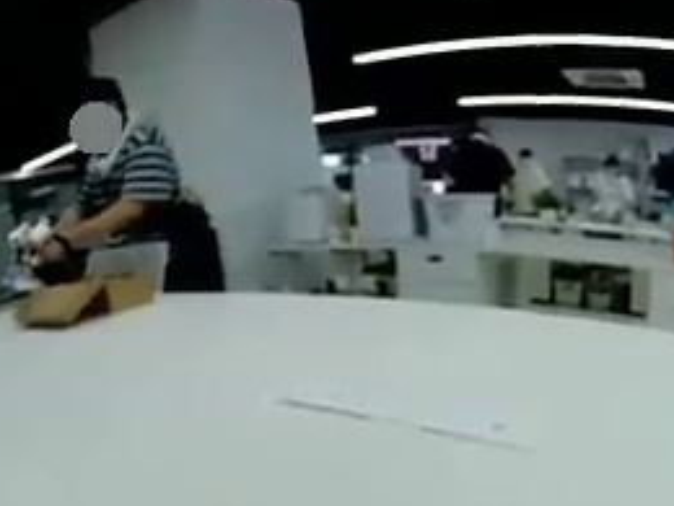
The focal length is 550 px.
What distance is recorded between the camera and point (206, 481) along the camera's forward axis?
1.441ft

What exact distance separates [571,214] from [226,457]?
572.6 centimetres

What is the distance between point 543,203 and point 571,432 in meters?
5.36

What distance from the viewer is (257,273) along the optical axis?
310.3 centimetres

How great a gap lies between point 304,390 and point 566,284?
463.7 cm

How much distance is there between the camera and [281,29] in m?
3.64

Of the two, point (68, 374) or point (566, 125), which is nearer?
point (68, 374)

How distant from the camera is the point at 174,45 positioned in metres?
3.04

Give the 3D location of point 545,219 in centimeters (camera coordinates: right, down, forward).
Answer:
(202.7, -44.8, 517.3)

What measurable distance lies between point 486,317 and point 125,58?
3.06 m

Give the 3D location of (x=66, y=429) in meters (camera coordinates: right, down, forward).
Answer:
(-0.328, 0.202, 0.583)

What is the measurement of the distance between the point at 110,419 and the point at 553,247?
2399mm

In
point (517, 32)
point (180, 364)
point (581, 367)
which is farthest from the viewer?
point (517, 32)

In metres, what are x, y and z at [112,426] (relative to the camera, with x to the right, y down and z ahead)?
(-0.263, 0.197, 0.583)

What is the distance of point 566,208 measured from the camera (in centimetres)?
548.3

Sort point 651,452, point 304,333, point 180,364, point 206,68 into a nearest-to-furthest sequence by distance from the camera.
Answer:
point 651,452 < point 180,364 < point 304,333 < point 206,68

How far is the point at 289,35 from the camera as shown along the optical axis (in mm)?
3712

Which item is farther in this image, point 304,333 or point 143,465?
point 304,333

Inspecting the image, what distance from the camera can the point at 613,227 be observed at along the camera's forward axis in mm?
5095

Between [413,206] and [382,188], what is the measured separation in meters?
0.17

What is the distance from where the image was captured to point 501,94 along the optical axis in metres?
6.32

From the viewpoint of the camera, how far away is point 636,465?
43.6 centimetres
